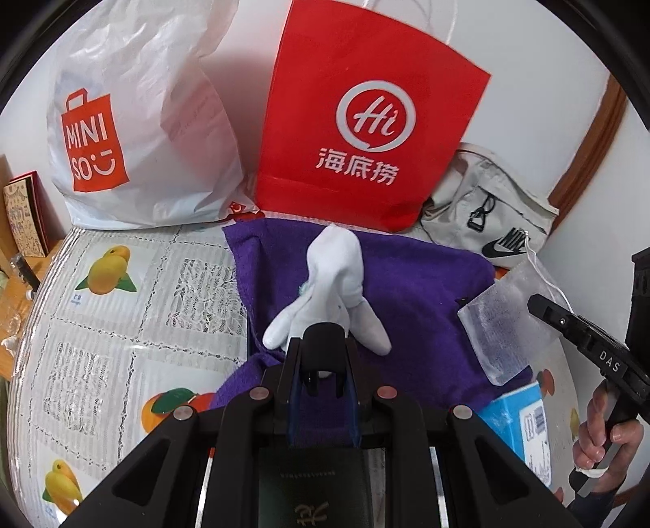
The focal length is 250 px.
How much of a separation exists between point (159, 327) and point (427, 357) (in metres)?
0.27

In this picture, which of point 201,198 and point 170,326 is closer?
point 170,326

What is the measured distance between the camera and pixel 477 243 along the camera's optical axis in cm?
34.9

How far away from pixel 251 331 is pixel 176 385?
0.08 meters

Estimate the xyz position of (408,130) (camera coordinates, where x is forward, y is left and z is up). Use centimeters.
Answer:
(22.6, -9.7, 16.7)

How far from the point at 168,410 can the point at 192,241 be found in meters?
0.18

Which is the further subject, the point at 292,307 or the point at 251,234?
the point at 251,234

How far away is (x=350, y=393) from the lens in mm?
83

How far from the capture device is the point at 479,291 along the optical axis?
312mm

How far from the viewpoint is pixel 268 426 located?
0.07m

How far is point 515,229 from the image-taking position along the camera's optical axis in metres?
0.33

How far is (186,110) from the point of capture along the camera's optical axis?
0.15m

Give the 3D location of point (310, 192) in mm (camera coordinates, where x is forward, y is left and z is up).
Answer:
(295, 13, 111)

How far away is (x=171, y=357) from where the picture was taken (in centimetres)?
17.6

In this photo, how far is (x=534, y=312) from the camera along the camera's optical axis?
0.15 meters

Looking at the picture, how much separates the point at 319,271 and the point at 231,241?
0.10m

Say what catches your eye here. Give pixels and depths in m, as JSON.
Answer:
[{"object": "purple towel", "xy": [427, 293], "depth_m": 0.295}]

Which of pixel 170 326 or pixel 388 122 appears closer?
pixel 170 326
